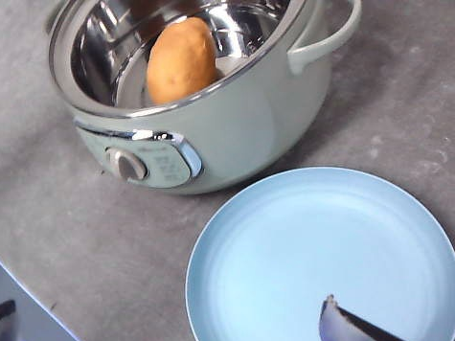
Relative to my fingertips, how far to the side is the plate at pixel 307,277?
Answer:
Measured sideways from the fingers, the position of the plate at pixel 307,277 is 11.1 cm right.
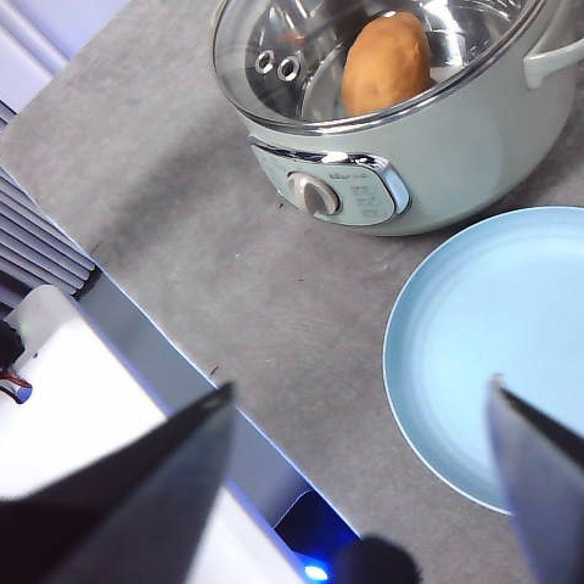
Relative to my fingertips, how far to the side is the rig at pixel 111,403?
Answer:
Measured sideways from the fingers, the position of the rig at pixel 111,403 is 21.0 cm left.
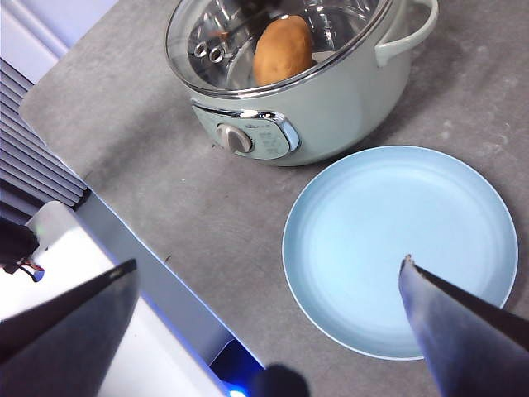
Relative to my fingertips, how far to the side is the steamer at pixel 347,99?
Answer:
Measured sideways from the fingers, the position of the steamer at pixel 347,99 is 7.0 cm right.
